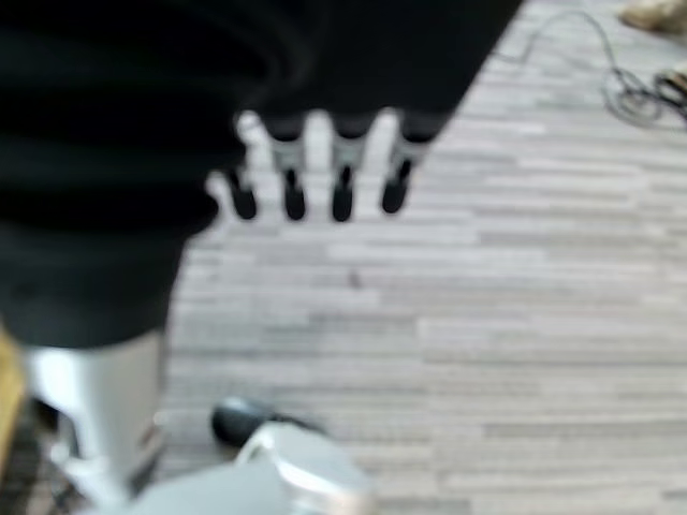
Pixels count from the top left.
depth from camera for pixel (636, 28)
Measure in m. 1.163 m
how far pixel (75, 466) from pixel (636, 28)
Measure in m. 1.819 m
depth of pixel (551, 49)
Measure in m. 1.083 m
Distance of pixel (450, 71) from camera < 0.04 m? no
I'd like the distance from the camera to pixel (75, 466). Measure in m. 0.100 m
